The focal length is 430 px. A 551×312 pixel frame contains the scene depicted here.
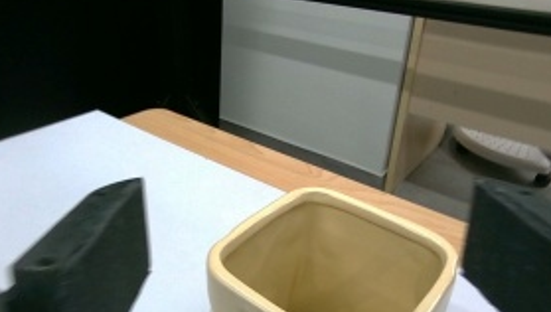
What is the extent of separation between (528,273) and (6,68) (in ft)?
4.615

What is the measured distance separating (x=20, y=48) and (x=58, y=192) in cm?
102.8

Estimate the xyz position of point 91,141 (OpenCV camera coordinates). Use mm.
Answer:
(-211, -17, 490)

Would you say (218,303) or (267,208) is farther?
(267,208)

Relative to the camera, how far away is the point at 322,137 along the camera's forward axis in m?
1.631

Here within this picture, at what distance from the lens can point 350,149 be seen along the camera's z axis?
1.576 m

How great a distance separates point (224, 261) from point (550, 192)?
5.763 feet

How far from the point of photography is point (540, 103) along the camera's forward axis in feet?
3.872

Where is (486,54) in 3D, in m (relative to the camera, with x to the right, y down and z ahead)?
(0.587, -0.281, 1.207)

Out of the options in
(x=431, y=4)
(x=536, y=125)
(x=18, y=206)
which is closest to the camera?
(x=18, y=206)

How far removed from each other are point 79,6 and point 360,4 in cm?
84.6

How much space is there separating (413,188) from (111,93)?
3.742 ft

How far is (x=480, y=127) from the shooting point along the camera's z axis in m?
1.309

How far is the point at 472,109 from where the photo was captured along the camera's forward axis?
1301 millimetres

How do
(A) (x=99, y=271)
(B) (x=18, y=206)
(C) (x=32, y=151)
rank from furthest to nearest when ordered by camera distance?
1. (C) (x=32, y=151)
2. (B) (x=18, y=206)
3. (A) (x=99, y=271)

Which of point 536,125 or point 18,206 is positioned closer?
point 18,206

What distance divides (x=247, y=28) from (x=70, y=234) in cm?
167.0

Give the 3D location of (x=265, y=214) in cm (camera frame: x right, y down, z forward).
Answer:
(-0.4, 2.6, 19.0)

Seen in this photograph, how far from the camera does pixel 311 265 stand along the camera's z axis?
8.92 inches

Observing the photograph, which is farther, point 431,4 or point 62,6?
point 62,6

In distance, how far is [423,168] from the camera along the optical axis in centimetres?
174.1

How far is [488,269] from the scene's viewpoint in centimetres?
9.1

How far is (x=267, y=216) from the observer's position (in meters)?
0.190
